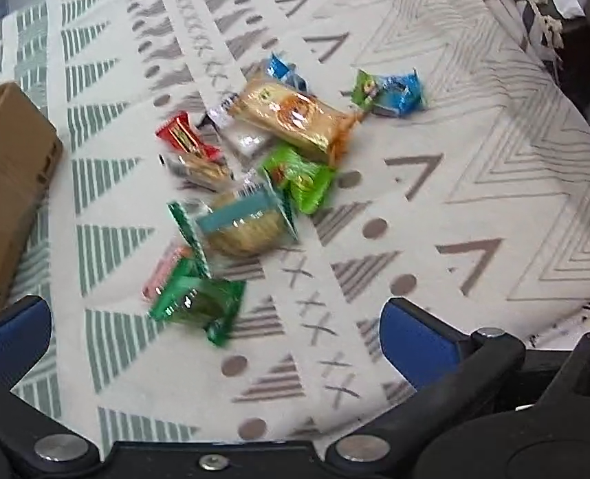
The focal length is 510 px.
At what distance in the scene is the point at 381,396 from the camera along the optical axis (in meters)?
0.30

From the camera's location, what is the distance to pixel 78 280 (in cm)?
39.6

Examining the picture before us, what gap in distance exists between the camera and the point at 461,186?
1.157ft

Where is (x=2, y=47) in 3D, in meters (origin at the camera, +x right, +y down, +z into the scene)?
(-0.430, -0.281, 0.633)

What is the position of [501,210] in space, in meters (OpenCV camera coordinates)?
(0.143, -0.016, 0.335)

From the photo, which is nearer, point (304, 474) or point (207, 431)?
point (304, 474)

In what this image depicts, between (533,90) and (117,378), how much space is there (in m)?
0.38

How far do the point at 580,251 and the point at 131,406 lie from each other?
1.066ft

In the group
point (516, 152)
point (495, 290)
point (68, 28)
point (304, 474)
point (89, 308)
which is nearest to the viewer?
point (304, 474)

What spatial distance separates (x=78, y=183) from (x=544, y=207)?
1.311ft

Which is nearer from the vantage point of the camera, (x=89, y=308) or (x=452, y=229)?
(x=452, y=229)

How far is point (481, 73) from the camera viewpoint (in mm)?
378

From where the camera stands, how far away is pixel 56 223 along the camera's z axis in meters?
0.43

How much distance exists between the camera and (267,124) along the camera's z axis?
1.263ft

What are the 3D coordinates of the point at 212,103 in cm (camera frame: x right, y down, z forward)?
(-7.7, -12.8, 46.8)

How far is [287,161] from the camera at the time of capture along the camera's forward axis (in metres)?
0.38

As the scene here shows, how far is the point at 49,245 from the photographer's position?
0.42 metres

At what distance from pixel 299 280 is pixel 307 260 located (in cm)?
1.6

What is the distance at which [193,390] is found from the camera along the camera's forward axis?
338mm

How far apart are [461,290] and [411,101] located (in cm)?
15.4

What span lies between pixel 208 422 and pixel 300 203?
0.17 meters

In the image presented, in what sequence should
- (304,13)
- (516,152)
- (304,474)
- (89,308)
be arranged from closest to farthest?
1. (304,474)
2. (516,152)
3. (89,308)
4. (304,13)
